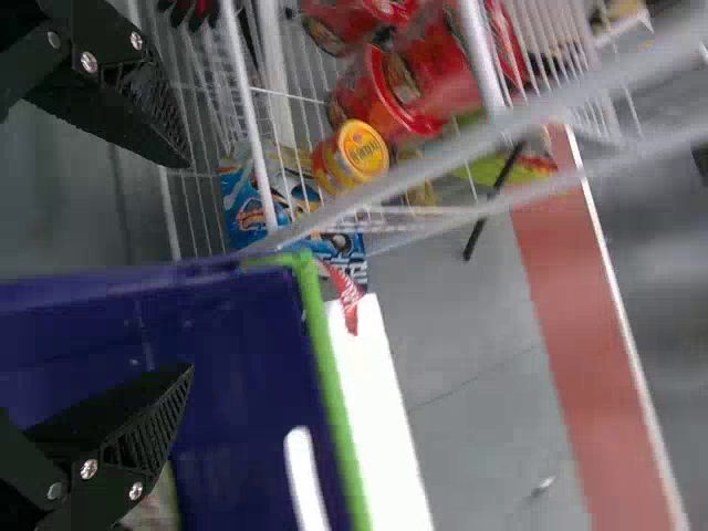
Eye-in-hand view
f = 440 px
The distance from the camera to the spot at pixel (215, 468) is 0.429 m.
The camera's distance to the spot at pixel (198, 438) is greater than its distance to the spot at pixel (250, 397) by 0.072 m.
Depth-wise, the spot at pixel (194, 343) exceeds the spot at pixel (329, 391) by 0.133 m.
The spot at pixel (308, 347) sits 0.317 m from the camera.
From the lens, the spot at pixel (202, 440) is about 0.439 m away.
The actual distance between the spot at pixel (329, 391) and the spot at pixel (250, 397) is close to 0.102 m.
